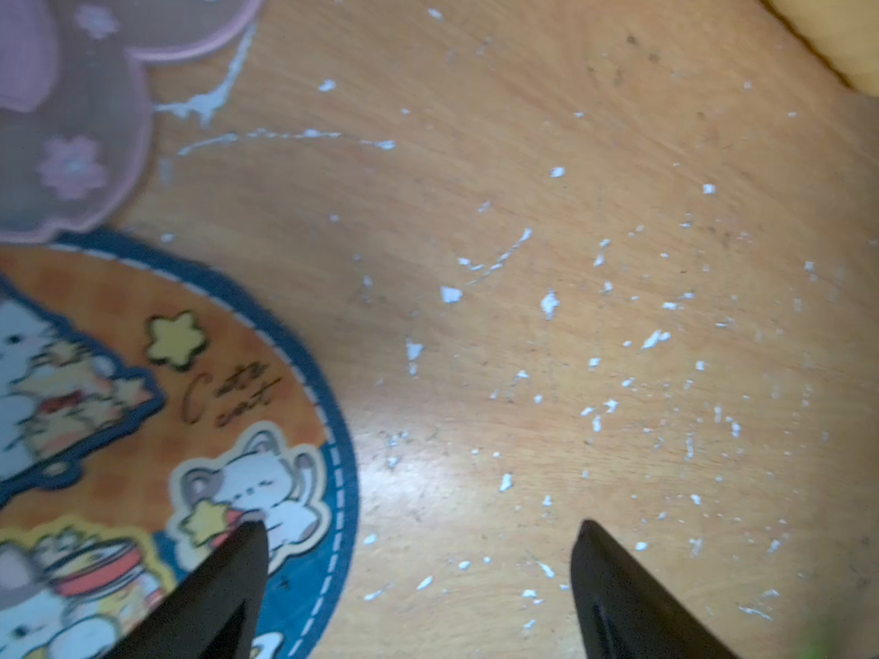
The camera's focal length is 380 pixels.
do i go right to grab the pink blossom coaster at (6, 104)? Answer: No.
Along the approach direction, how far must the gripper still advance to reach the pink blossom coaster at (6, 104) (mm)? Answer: 47 mm.
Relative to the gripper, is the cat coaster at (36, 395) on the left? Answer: Yes.
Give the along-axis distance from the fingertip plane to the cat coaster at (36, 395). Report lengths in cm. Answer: 2.3 cm.
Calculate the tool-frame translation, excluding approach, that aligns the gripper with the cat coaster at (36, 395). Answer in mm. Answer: Left by 103 mm and up by 23 mm.
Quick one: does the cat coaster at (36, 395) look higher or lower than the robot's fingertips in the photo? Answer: Higher.
